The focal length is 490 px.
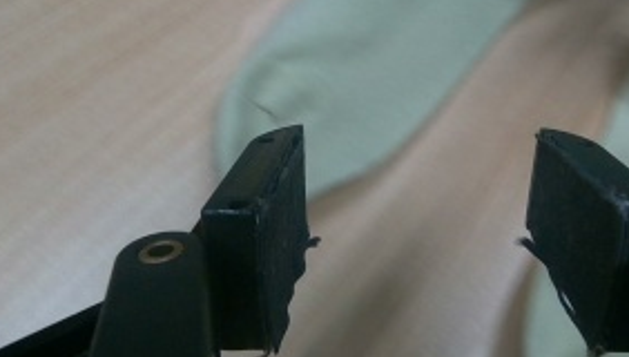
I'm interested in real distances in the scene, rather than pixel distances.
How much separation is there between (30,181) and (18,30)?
0.208 ft

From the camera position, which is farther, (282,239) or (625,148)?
(625,148)

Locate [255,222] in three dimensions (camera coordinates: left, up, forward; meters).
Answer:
(0.008, -0.006, 0.074)

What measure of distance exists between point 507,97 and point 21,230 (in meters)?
0.168

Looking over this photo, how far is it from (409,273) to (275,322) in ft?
0.252

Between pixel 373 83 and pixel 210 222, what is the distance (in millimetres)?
116

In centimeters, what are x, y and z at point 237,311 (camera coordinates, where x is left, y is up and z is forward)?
(1.2, -2.1, 8.0)

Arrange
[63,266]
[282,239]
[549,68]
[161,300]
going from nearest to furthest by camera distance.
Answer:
[161,300], [282,239], [63,266], [549,68]

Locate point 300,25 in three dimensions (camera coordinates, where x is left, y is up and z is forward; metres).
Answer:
(0.005, 0.060, 0.188)

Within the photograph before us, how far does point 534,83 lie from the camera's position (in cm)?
17.5

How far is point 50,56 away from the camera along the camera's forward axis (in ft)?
0.606

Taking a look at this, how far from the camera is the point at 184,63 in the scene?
0.182 meters

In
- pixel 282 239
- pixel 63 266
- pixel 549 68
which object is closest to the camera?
pixel 282 239

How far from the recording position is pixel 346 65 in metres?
0.180

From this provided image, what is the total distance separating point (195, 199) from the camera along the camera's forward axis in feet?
0.532

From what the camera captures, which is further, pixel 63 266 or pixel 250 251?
pixel 63 266

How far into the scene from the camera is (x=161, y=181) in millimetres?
165

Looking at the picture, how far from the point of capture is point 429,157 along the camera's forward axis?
0.165 meters

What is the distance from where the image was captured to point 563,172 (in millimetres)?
83

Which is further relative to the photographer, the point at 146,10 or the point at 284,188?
the point at 146,10

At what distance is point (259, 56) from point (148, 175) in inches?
2.28

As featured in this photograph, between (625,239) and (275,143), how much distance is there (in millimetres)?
63

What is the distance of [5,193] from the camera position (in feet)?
0.543
